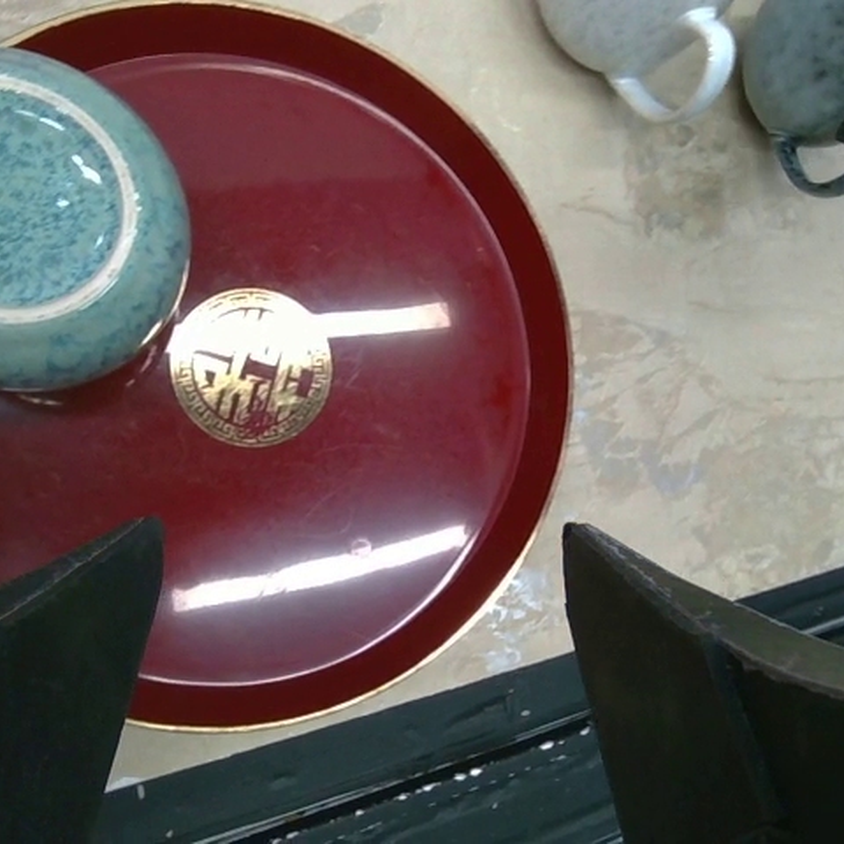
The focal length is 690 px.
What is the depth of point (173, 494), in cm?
29.1
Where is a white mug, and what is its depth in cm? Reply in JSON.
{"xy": [623, 39], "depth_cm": 32.5}
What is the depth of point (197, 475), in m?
0.295
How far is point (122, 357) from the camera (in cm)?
22.5
